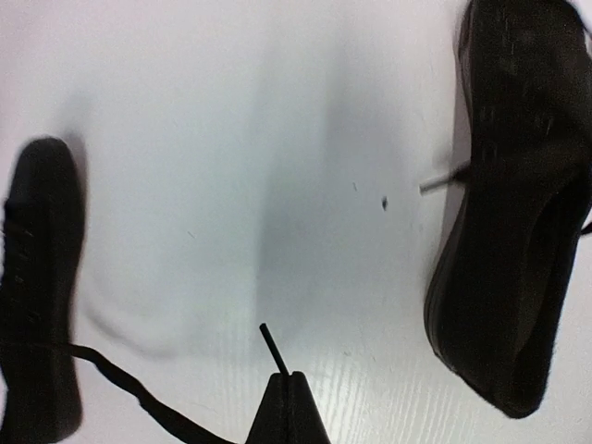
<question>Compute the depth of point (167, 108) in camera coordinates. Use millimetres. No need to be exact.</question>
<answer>199 mm</answer>
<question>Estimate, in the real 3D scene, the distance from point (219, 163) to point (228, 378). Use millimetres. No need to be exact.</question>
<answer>129 mm</answer>
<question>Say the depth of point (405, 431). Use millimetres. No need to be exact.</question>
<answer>149 mm</answer>
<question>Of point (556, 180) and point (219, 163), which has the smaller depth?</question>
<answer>point (556, 180)</answer>
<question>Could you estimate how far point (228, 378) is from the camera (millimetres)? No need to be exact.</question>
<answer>172 mm</answer>
